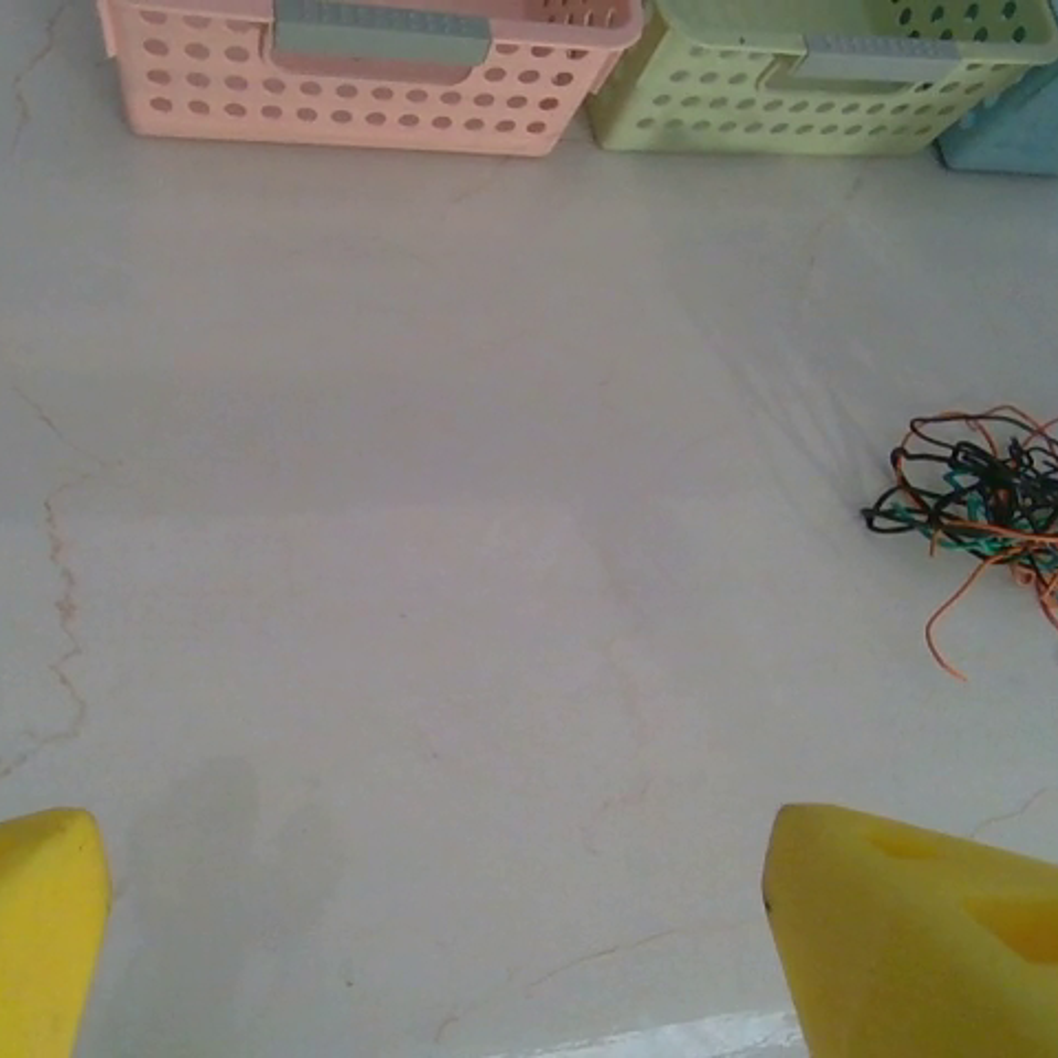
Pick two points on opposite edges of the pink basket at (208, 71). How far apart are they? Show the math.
Physical span: about 19.2 cm
Opposite edges: (122, 78), (605, 78)
Apparent span = 605 - 122 = 483 px
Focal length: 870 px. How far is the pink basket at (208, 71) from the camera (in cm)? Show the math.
Depth = focal length * physical span / apparent span = 870 * 19.2 / 483 = 34.6 cm
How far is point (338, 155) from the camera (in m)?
0.387
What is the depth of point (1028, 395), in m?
0.440
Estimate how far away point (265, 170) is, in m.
0.377
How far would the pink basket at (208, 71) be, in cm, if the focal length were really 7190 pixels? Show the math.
Depth = focal length * physical span / apparent span = 7190 * 19.2 / 483 = 285.8 cm
